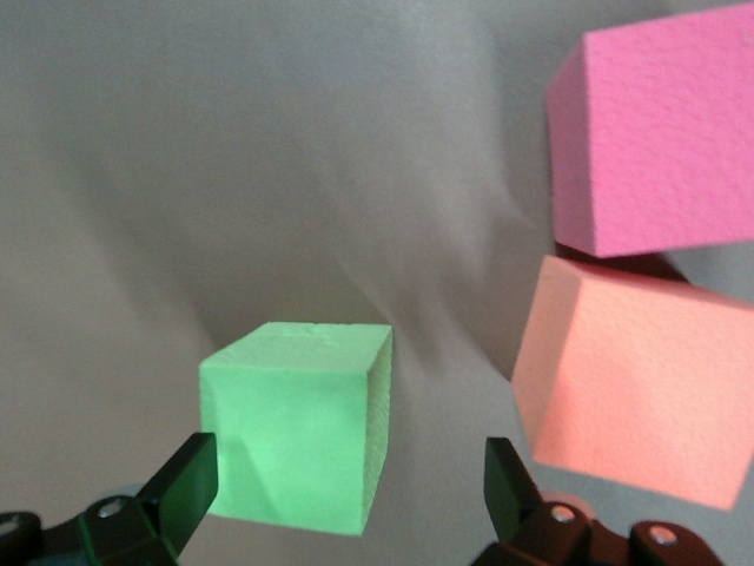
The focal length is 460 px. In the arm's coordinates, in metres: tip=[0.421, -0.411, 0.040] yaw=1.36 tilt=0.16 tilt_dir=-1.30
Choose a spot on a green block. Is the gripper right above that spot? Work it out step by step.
Green block: pixel (301, 426)
Going straight down, the gripper lands at: (352, 460)
Error right in the picture ~ -0.014 m
Error up in the picture ~ 0.019 m
Picture right, in the arm's axes = (cos(yaw), sin(yaw)) = (cos(1.36), sin(1.36)) = (0.209, 0.978)
Picture up, in the arm's axes = (-sin(yaw), cos(yaw)) = (-0.978, 0.209)
Move = error right * picture right + error up * picture up = -0.014 * (0.209, 0.978) + 0.019 * (-0.978, 0.209) = (-0.022, -0.010) m
Goal = tip + move = (0.421, -0.411) + (-0.022, -0.010) = (0.399, -0.421) m
Length of the move = sqrt((-0.022)**2 + (-0.010)**2) = 0.024 m
Lined up (within 0.02 m)? 0.024 >= 0.02, so no
